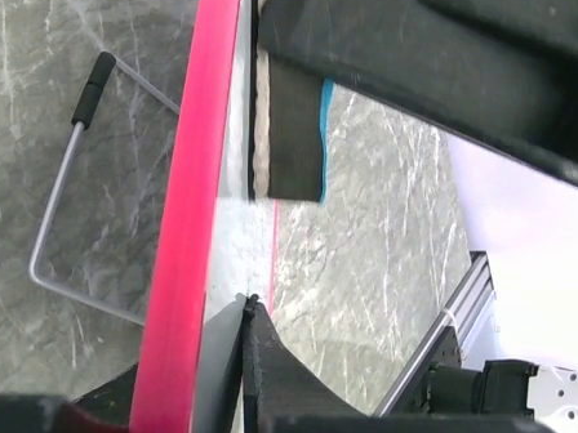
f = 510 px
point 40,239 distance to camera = 26.8 centimetres
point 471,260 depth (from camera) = 80.0 centimetres
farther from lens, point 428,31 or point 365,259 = Point 365,259
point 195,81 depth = 7.3 centimetres
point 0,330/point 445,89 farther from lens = Point 0,330
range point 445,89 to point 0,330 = 24.2 centimetres
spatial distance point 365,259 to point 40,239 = 35.3 centimetres
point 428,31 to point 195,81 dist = 6.7 centimetres
